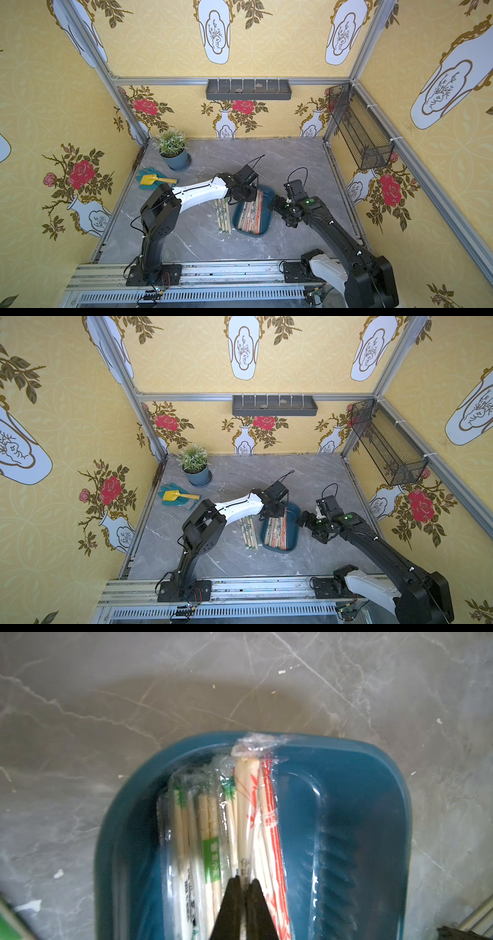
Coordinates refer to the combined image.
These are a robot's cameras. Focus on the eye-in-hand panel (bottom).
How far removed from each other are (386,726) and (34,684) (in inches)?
10.87

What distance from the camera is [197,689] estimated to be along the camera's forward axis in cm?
12.8

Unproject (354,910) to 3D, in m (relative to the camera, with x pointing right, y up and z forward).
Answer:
(0.082, -0.089, 0.146)

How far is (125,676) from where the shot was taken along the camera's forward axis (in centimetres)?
11.2

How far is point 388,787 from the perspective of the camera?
0.12m

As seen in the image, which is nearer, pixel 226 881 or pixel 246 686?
pixel 226 881

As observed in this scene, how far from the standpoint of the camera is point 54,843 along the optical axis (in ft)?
0.35

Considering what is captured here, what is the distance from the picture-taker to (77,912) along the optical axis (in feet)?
0.38

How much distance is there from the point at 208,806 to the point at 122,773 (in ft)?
0.20

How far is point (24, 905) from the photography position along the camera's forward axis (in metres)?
0.11

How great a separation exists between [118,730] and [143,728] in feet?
0.05

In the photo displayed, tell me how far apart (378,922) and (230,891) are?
0.389ft

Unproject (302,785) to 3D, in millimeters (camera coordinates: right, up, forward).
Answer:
(47, 1, 158)

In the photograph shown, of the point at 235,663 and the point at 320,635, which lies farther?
the point at 320,635

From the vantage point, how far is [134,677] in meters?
0.11

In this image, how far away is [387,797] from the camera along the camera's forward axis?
0.12 metres

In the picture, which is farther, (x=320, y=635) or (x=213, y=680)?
(x=320, y=635)
